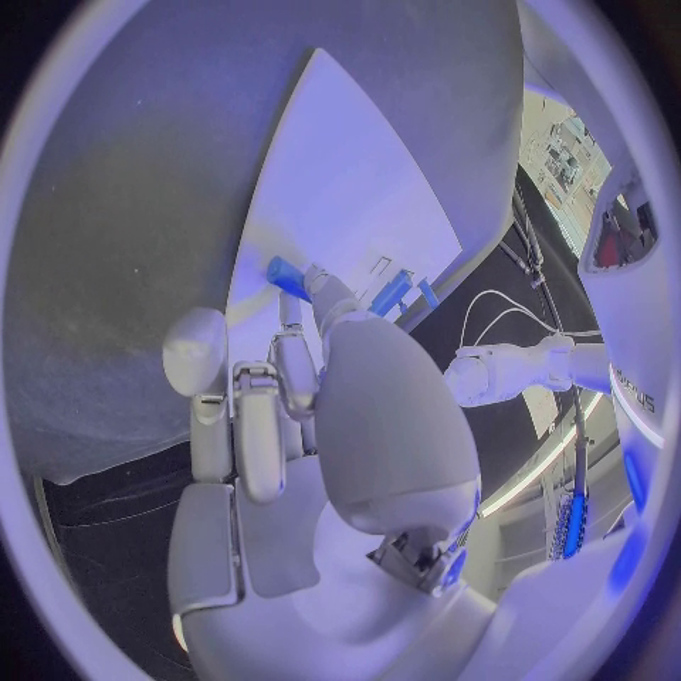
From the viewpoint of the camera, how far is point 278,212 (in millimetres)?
91

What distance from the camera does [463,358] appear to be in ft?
1.184

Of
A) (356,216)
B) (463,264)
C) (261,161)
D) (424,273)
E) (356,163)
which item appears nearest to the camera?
(261,161)

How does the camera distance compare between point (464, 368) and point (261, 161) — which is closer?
point (261, 161)

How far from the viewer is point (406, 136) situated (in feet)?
0.285

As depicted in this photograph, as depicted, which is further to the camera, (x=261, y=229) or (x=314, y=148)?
(x=261, y=229)

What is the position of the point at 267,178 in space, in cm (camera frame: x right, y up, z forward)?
(-3.0, 5.9, 7.3)

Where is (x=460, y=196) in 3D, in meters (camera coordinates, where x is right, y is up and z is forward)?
(0.144, 0.131, 0.168)

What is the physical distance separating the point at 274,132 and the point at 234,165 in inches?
0.80

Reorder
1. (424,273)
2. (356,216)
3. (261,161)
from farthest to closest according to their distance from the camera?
(424,273)
(356,216)
(261,161)

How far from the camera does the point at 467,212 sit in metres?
0.205

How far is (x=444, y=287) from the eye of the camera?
1.657 ft

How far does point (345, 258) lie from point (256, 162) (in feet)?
0.317

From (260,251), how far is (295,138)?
55 millimetres

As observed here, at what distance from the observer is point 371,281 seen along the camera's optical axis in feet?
0.596

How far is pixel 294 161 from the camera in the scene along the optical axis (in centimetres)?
7.3

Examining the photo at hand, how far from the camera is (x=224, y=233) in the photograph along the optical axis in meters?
0.086

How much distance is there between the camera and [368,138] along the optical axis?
0.079m

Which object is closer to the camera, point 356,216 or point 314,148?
point 314,148

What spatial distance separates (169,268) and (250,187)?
5.5 cm

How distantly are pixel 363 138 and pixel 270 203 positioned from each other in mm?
56

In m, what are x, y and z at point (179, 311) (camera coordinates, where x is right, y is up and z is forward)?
(-0.101, 0.015, 0.103)

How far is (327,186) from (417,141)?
0.226ft
